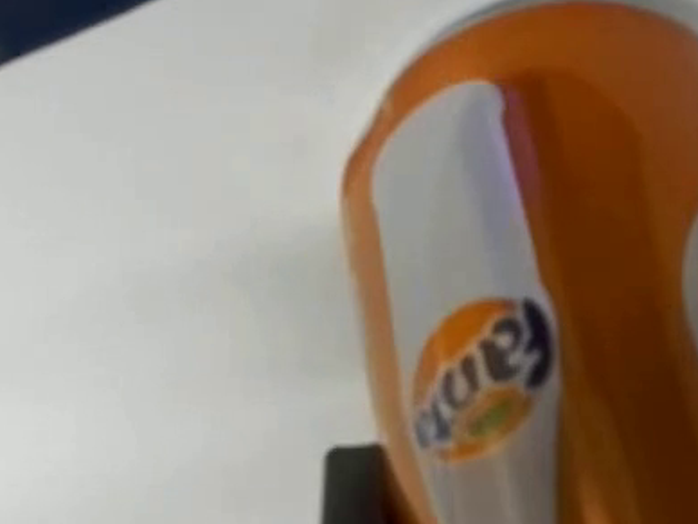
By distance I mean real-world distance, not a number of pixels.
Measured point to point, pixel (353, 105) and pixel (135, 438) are 3 inches apart.
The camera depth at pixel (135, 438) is 9 inches.
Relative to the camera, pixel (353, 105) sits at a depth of 7 inches.
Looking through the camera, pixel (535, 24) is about 7 inches away.
